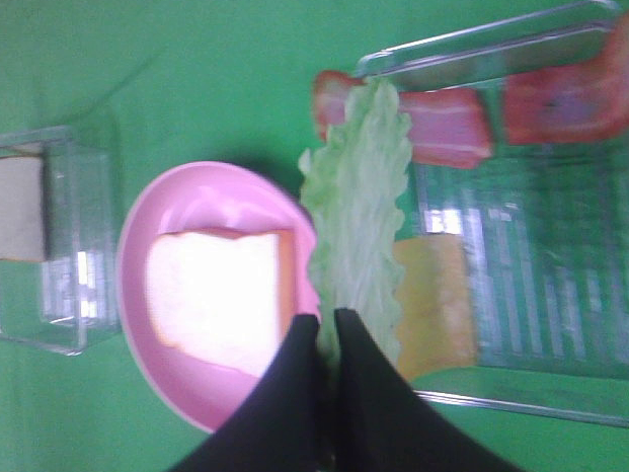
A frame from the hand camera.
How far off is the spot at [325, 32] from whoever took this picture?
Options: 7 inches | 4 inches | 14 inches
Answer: 14 inches
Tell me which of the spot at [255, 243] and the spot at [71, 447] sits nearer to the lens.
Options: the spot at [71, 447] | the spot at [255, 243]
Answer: the spot at [255, 243]
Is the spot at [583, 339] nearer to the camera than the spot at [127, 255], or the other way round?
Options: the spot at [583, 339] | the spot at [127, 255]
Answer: the spot at [583, 339]
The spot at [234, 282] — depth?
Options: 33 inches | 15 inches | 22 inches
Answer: 15 inches
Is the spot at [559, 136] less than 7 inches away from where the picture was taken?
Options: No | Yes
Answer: No
